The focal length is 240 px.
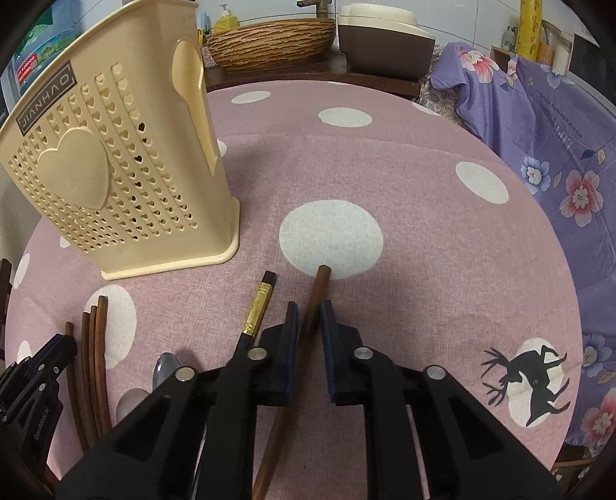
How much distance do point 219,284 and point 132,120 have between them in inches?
4.30

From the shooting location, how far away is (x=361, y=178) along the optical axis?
0.198 metres

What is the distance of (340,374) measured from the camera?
0.069m

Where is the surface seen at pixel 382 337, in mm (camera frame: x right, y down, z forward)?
(41, 49, 121)

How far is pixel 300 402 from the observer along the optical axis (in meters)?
0.102

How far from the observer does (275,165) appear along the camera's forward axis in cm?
21.3

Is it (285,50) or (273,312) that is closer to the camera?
(273,312)

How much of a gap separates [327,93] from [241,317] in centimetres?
37.2

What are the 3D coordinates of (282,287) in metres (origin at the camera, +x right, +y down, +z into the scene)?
(-0.016, 0.023, 0.141)

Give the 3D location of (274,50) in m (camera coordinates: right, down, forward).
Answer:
(-0.085, -0.486, 0.422)

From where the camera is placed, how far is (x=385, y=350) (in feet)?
0.380

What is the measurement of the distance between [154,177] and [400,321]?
0.150 metres

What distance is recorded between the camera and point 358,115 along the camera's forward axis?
10.91 inches

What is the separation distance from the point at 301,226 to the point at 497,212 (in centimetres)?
18.7

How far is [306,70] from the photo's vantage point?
1.482 ft

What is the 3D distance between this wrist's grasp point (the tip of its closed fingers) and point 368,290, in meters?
0.038

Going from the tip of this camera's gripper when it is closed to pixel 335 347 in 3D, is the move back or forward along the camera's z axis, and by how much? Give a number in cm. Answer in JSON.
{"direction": "back", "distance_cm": 4.7}

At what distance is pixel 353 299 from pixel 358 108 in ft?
0.934

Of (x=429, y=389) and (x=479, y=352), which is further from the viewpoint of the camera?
(x=479, y=352)

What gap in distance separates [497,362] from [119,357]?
0.819 ft

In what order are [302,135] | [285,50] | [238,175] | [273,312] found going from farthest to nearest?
1. [285,50]
2. [302,135]
3. [238,175]
4. [273,312]

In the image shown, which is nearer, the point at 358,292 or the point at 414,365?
the point at 414,365

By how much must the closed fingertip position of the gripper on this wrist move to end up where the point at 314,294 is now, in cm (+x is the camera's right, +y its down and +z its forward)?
(0.2, -1.0, 0.5)

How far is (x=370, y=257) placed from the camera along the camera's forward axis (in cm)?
15.1

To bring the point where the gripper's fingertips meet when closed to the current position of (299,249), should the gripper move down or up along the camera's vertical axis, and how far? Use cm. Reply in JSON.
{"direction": "up", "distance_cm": 3.6}

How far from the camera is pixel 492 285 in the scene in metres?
0.132

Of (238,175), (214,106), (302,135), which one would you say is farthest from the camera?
(214,106)
